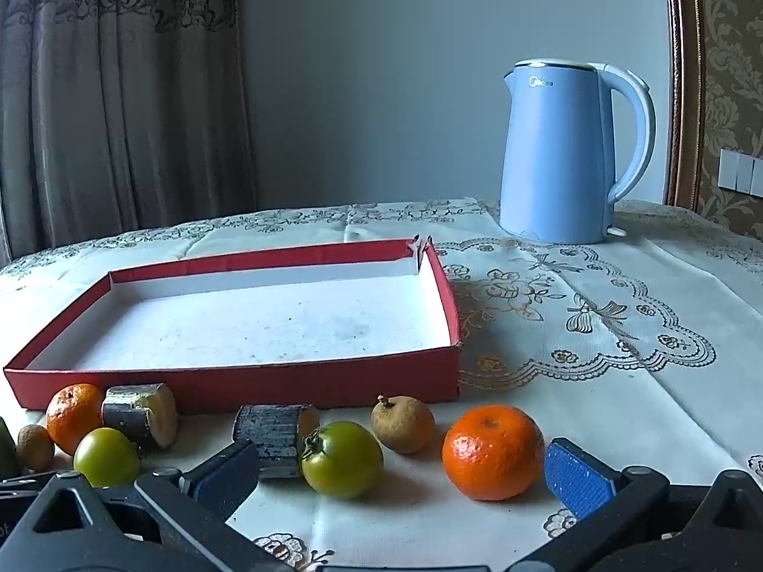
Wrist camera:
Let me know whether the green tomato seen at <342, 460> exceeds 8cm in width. No.
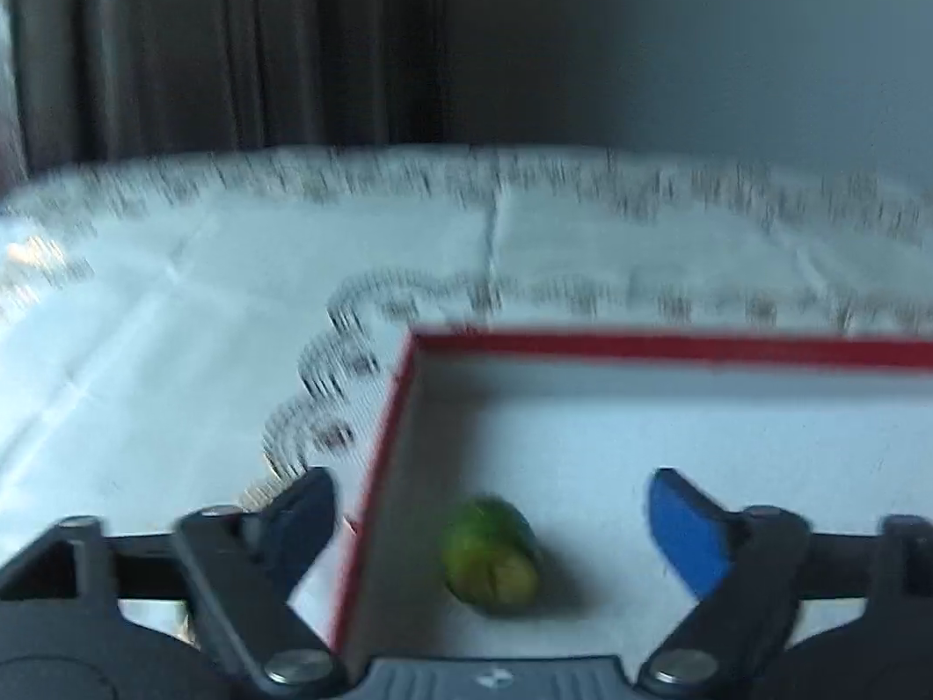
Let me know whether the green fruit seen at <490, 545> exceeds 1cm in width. Yes.
